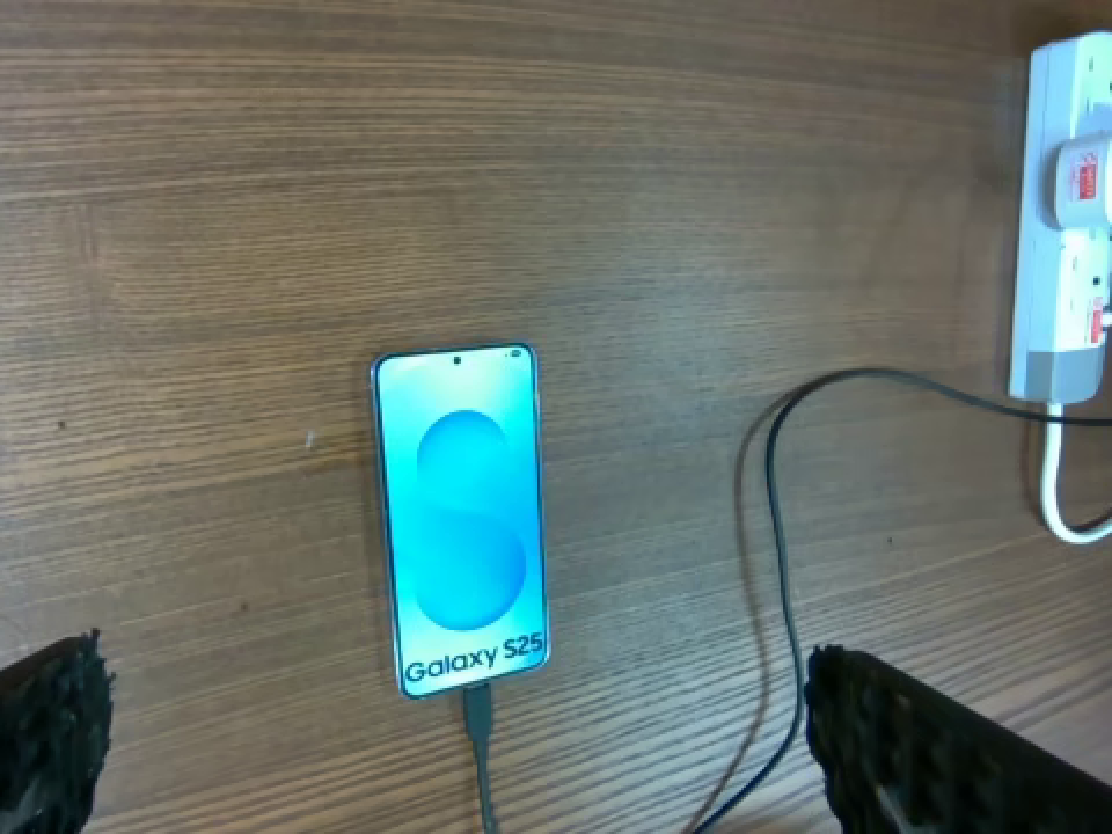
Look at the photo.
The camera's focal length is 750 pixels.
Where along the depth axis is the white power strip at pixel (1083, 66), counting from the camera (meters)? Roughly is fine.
Roughly 0.41 meters from the viewpoint.
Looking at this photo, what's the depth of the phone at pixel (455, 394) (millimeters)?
Its depth is about 305 millimeters.
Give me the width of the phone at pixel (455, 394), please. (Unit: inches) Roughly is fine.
That'd be about 3 inches.
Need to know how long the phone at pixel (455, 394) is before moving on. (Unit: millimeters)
It measures roughly 143 millimeters.
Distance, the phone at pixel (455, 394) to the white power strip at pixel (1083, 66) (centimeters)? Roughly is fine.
That's roughly 41 centimeters.
